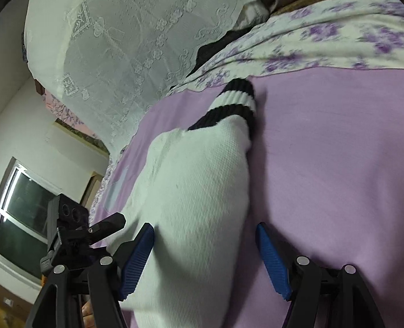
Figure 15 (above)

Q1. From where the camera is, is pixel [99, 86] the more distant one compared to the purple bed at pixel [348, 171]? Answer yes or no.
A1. yes

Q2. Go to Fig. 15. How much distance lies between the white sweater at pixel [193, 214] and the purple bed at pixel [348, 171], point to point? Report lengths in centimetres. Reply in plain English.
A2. Around 10.3 centimetres, point to point.

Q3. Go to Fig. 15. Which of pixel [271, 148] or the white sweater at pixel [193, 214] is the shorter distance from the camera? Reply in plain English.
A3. The white sweater at pixel [193, 214] is closest.

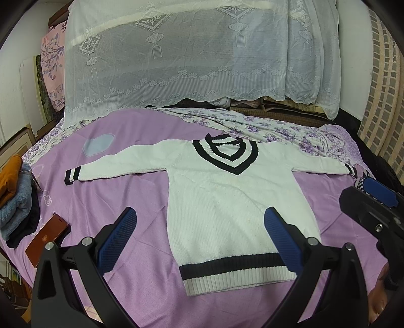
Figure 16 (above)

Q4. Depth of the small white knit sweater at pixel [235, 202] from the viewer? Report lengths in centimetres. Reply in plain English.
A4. It's 31.4 centimetres away.

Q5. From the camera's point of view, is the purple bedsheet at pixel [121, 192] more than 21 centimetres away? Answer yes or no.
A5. yes

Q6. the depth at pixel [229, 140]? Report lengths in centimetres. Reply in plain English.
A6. That's 52.7 centimetres.

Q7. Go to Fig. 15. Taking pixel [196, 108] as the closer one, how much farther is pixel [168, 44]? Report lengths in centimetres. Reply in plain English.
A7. Roughly 17.2 centimetres.

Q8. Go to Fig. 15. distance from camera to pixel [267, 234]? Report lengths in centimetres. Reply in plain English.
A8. 9.2 centimetres.

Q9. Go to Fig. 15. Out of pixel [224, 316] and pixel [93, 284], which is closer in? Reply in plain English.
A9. The closer one is pixel [93, 284].

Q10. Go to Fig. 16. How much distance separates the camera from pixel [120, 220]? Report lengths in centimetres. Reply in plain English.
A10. 8.7 centimetres.

